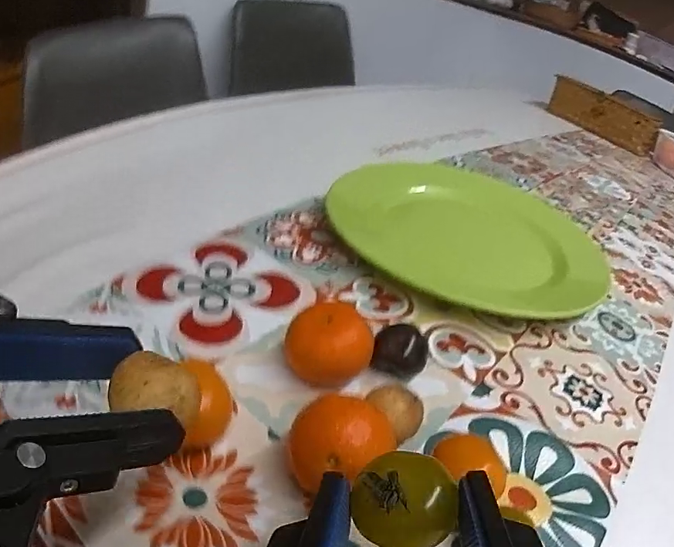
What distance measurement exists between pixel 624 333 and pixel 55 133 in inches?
36.07

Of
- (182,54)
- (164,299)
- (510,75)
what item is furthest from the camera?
(510,75)

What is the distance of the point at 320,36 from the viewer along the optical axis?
3.873 ft

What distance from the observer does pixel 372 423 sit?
163 millimetres

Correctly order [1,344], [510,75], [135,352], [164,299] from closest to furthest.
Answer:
[1,344]
[135,352]
[164,299]
[510,75]

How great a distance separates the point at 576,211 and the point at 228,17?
97.1 centimetres

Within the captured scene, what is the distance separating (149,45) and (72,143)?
500mm

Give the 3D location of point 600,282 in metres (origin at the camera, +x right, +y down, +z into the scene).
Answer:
(0.188, 0.001, 0.307)

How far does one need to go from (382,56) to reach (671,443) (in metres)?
1.557

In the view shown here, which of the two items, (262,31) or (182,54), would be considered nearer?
(182,54)

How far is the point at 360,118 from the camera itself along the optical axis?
620 millimetres

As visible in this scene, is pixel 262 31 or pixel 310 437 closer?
pixel 310 437

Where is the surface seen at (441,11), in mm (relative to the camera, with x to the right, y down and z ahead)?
(357, -1026, 1610)

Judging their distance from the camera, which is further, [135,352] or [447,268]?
[447,268]

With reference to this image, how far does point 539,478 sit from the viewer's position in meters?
0.187

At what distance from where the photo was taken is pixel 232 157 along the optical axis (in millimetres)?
452

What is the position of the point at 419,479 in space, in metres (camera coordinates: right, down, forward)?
(0.020, 0.050, 0.107)

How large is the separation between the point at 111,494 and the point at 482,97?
99.6cm

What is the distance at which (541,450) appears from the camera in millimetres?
200

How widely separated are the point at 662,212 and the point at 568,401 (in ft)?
1.679

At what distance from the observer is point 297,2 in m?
1.118

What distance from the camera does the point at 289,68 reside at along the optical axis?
1.144m

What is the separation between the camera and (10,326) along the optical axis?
111 millimetres
